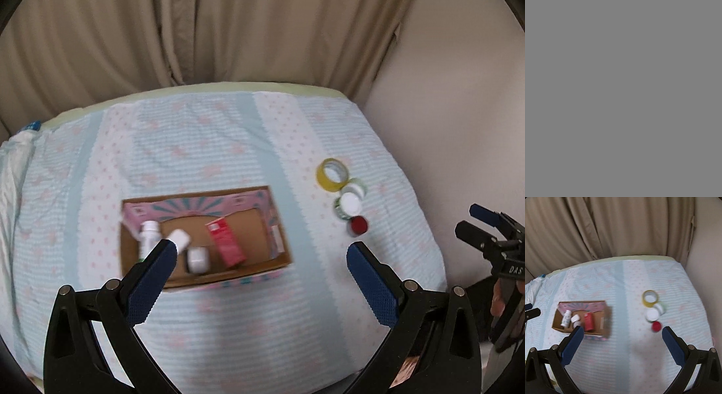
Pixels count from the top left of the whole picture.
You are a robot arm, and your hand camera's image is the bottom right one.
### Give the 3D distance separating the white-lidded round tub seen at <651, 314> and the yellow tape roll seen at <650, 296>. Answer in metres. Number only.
0.135

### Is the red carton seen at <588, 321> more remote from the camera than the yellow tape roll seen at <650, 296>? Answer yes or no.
no

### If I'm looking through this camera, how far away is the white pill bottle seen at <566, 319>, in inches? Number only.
17.6

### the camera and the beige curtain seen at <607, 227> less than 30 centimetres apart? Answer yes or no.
no

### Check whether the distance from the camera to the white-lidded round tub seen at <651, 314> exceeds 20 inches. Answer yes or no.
no

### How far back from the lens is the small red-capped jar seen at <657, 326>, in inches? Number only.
15.0

